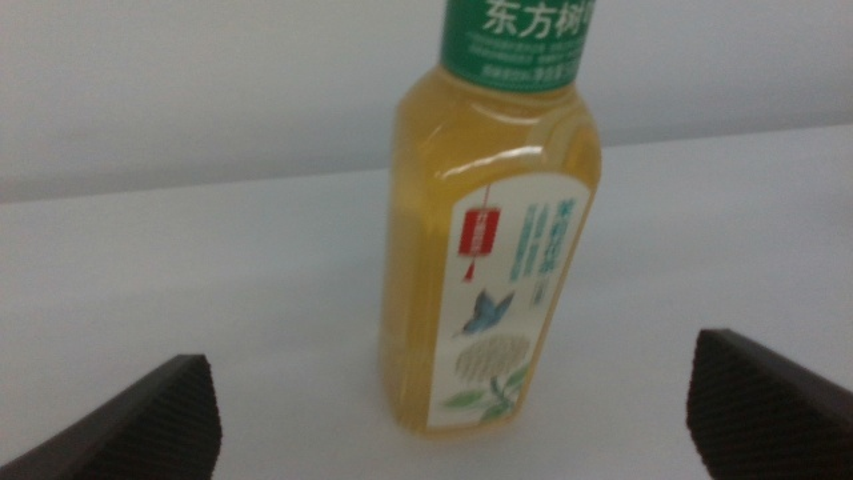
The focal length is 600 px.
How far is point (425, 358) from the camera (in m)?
0.218
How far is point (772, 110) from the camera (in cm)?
51.3
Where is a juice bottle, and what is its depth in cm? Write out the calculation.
Position in the image: (493, 254)
Opposite edges: (391, 209), (584, 222)
Size in pixels = sqrt((584 - 391)^2 + (222 - 209)^2) = 193 px
Real size: about 6.2 cm
Depth = focal length * real size / size in pixels = 600 * 6.2 / 193 = 19.3 cm
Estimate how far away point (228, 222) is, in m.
0.346
